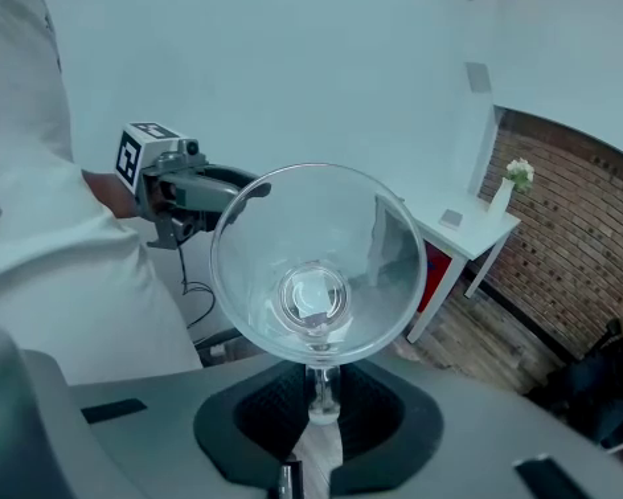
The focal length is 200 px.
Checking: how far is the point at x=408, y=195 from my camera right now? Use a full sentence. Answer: The point at x=408, y=195 appears at a camera distance of 104.0 cm.
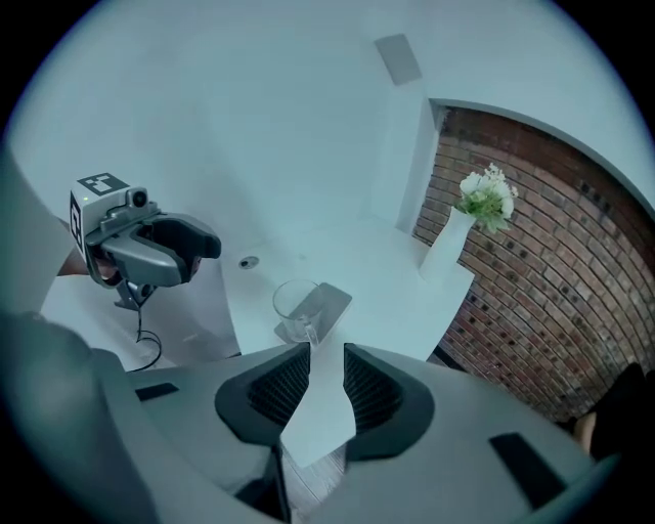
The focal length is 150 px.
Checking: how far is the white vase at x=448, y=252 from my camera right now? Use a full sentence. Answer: The white vase at x=448, y=252 appears at a camera distance of 35.3 cm.
